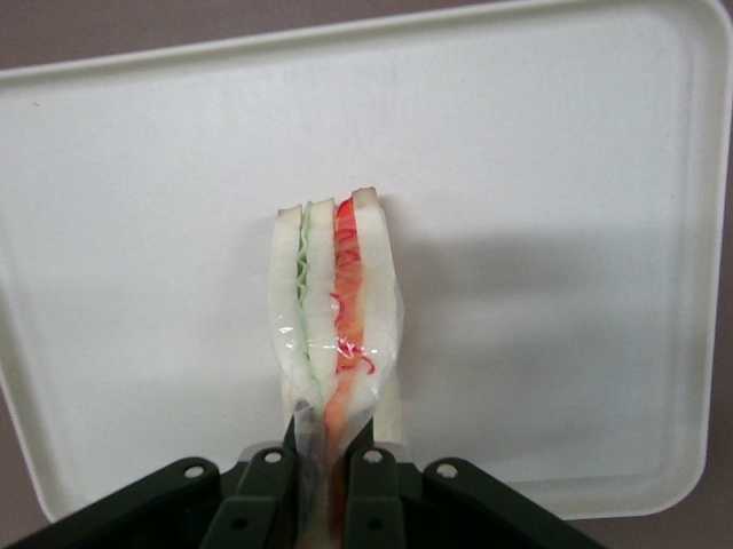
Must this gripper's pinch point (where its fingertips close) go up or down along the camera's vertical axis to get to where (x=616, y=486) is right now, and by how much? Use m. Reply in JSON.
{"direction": "down", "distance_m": 0.066}

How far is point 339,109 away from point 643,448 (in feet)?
0.806

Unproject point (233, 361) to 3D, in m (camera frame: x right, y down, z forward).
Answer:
(-0.076, 0.045, 0.247)

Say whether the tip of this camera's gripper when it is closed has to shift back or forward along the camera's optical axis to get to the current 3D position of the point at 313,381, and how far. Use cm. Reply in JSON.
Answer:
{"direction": "back", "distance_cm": 2.7}

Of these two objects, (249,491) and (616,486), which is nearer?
(249,491)

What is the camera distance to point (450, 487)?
0.337 ft

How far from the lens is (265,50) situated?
0.209 m

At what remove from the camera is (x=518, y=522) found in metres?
0.091

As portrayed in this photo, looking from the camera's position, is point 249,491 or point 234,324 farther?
point 234,324

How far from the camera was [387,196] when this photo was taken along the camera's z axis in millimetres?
222

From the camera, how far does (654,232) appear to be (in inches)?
8.63

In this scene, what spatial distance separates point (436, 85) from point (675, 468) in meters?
0.245

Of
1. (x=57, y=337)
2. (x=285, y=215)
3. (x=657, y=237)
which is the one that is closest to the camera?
(x=285, y=215)

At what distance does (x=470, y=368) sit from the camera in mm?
240

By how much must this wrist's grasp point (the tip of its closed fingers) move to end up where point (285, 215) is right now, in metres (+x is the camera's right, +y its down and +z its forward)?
(-0.024, -0.081, 0.029)

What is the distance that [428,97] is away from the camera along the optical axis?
0.211m

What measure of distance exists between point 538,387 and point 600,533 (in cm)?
10.4

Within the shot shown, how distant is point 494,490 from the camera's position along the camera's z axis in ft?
0.334

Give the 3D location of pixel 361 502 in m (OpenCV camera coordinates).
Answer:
(-0.002, 0.046, 0.092)

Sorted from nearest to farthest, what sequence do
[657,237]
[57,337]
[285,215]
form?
[285,215] < [657,237] < [57,337]

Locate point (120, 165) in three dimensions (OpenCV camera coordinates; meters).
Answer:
(-0.127, -0.059, 0.225)

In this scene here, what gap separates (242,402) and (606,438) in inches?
8.09

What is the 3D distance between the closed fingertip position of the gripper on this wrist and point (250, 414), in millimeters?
110

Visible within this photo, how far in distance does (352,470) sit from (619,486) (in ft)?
0.706

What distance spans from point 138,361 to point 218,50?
0.171 m

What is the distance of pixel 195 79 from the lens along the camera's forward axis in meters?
0.214

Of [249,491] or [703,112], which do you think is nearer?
[249,491]
